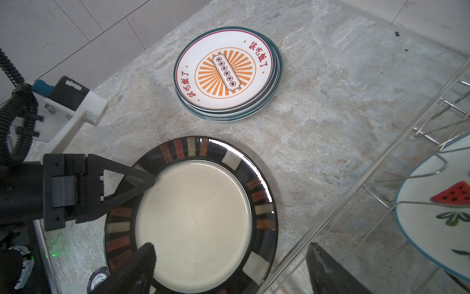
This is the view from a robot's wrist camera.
### Does the end effector need a leftward or rightward shift to align with the plate at pixel 204,215?
left

### Does the end effector need a leftward or rightward shift to align with the rack at pixel 356,231?
right

### Need depth of the plate at pixel 204,215 from the camera. Use cm. Just the number.
24.4

### How far forward until the jaws are level with the rack at pixel 356,231 (cm)? Just the number.
8.9

